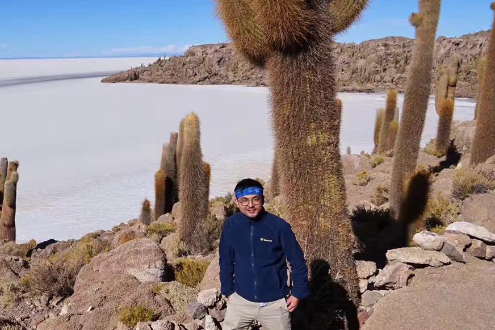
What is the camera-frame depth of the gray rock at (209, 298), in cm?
456.6
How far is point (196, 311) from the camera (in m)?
4.441
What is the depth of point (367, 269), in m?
5.418
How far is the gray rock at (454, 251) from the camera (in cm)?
576.6
